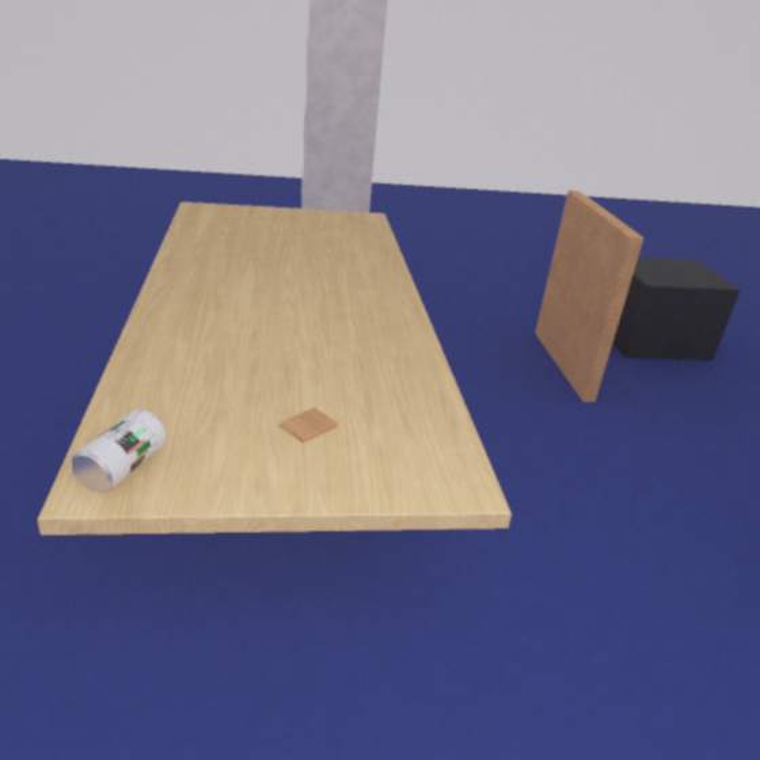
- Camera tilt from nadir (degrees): 60 deg
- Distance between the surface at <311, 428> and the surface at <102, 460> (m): 0.319 meters
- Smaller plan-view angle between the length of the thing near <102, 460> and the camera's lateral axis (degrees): 69 deg
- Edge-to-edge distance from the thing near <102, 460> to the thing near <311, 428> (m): 0.178 meters
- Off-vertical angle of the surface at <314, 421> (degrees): 90 deg
